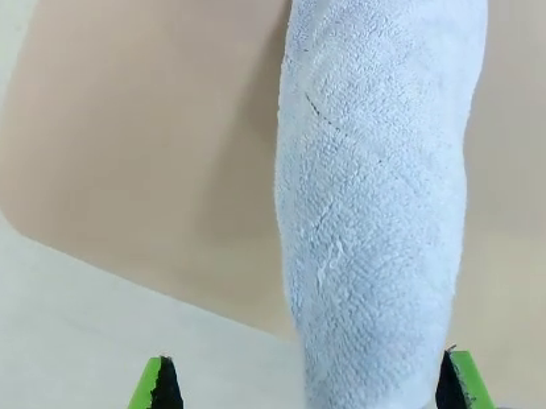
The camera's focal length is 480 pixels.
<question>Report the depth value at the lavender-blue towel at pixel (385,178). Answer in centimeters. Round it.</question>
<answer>Roughly 14 centimeters</answer>
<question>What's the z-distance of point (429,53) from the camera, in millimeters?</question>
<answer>Roughly 157 millimeters</answer>
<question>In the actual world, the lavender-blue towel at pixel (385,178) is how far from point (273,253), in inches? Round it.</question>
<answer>Roughly 6 inches</answer>
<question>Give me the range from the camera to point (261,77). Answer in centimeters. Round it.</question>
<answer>Roughly 25 centimeters</answer>
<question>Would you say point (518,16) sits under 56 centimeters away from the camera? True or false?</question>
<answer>True</answer>
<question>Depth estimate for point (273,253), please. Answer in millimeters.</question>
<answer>Roughly 297 millimeters</answer>
